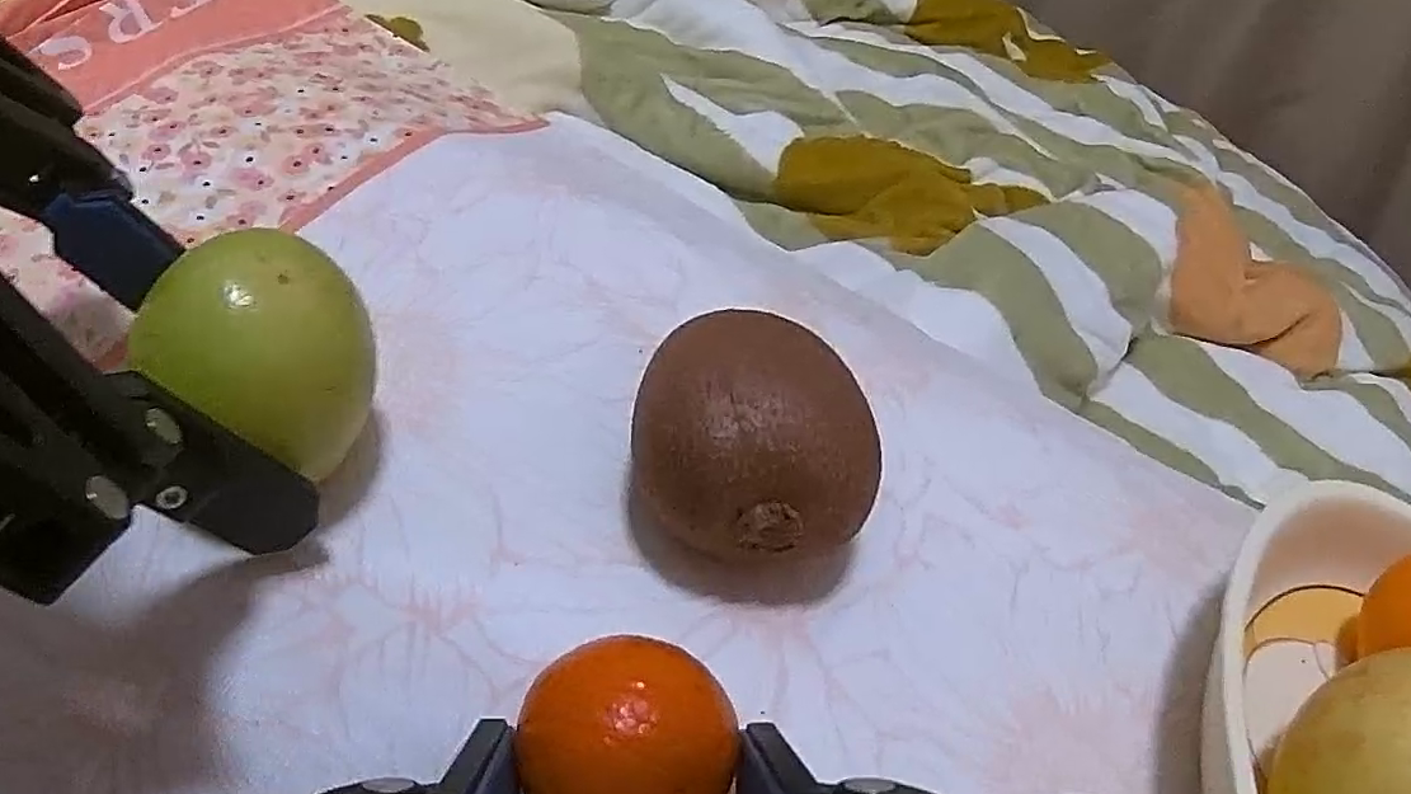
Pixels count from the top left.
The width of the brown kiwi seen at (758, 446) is 0.05 m.
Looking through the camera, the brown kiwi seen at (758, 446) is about 0.18 m away.
